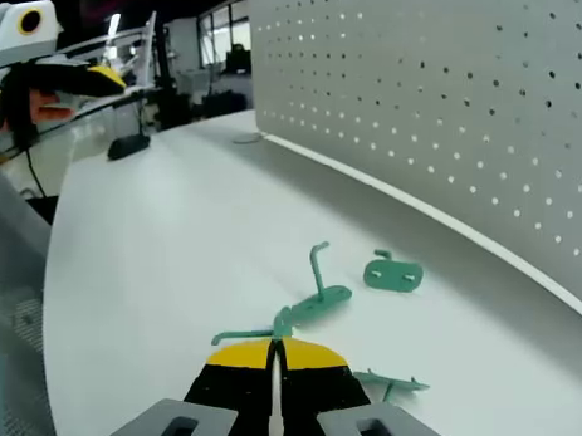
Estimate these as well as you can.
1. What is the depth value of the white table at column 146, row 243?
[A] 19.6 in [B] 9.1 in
B
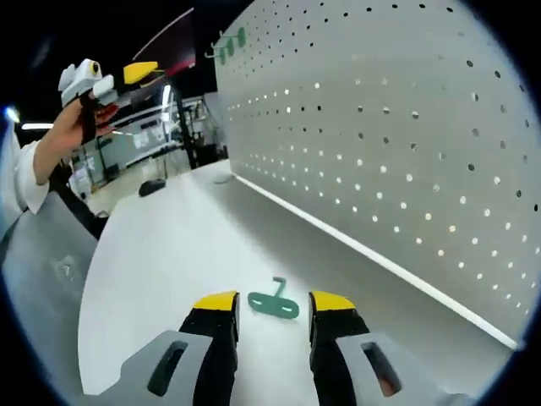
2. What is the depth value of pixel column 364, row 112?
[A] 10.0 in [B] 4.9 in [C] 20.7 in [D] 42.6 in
B
